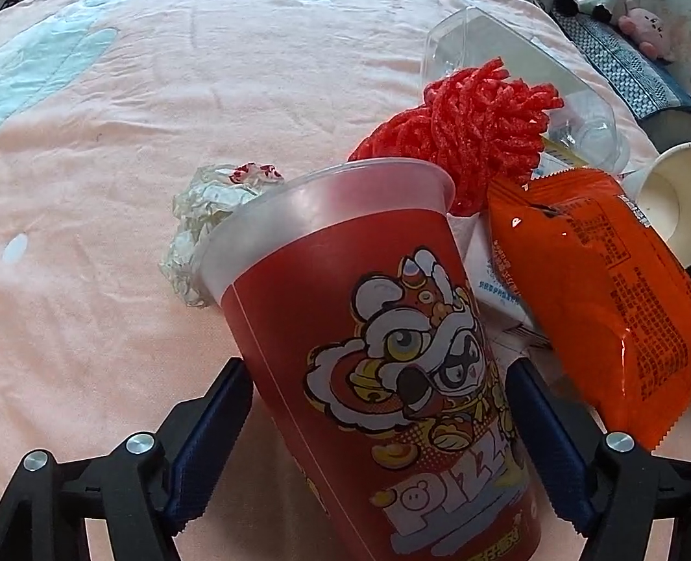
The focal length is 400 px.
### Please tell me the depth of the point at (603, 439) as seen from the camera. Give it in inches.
2.7 in

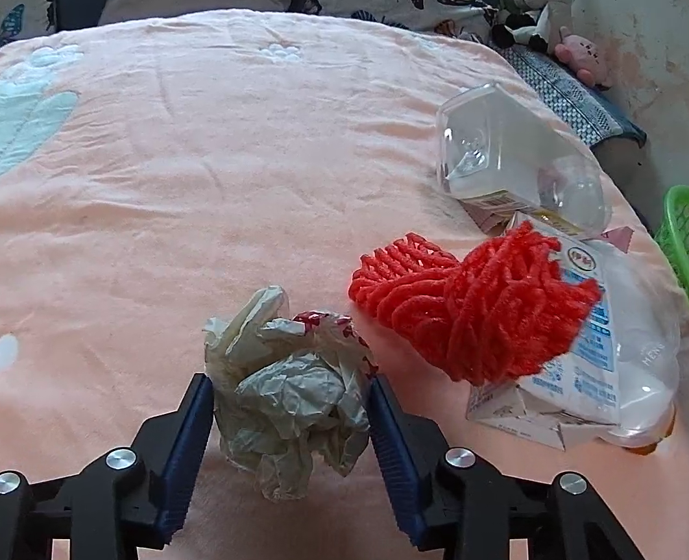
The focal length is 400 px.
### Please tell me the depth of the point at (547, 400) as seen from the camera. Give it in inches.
5.4 in

